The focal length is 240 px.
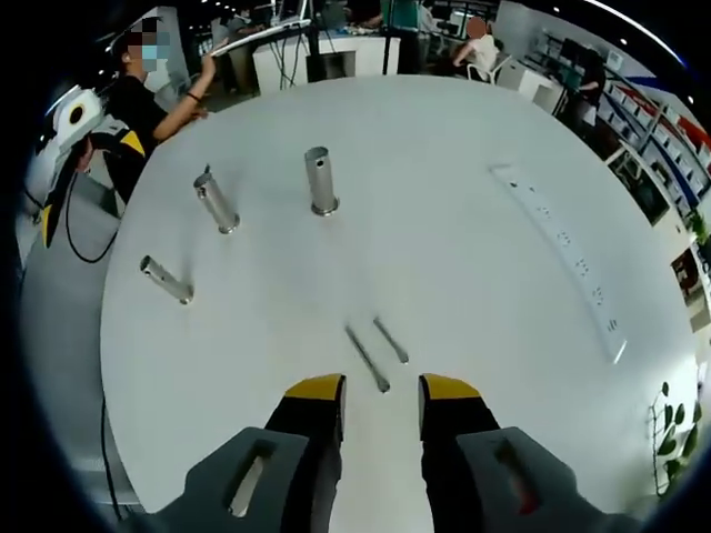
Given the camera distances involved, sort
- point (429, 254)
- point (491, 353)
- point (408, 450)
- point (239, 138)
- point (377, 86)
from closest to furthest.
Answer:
point (408, 450), point (491, 353), point (429, 254), point (239, 138), point (377, 86)

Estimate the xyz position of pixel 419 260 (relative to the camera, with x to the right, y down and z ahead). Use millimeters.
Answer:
(41, -9, 194)

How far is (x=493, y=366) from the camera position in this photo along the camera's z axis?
15.2 centimetres

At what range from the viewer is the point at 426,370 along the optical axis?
15.2cm

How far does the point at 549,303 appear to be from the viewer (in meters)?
0.177

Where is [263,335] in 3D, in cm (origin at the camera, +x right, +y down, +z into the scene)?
(-8.0, 4.8, 15.9)

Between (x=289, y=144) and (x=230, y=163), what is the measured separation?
0.088 metres

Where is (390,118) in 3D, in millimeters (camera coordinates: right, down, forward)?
(32, -243, 316)

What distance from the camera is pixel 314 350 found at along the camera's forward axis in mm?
156

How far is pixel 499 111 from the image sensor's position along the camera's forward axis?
1.301ft

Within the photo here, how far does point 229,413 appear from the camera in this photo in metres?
0.128

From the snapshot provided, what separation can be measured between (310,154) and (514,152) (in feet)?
1.099

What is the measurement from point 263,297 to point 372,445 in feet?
0.452

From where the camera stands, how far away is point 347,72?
1501 millimetres

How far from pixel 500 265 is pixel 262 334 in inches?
8.29

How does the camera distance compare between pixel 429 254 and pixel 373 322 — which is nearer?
pixel 373 322

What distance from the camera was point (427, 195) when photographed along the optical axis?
23.0 centimetres

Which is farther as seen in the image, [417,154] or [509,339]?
[417,154]

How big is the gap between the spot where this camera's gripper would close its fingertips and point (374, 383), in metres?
0.026

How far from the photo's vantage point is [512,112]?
0.412 m

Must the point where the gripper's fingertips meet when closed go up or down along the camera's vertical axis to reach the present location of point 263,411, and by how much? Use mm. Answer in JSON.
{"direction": "down", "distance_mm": 37}

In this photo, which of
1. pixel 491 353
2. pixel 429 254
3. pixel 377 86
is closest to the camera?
pixel 491 353

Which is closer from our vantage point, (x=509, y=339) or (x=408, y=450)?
(x=408, y=450)

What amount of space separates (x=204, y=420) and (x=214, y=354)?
5.7 centimetres

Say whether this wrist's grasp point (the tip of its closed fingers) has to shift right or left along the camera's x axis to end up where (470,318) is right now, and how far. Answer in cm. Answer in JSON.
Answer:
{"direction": "right", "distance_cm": 7.4}

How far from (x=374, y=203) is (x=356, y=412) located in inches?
7.15

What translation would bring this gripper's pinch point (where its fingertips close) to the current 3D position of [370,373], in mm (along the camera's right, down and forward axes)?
(-4, 8, 25)
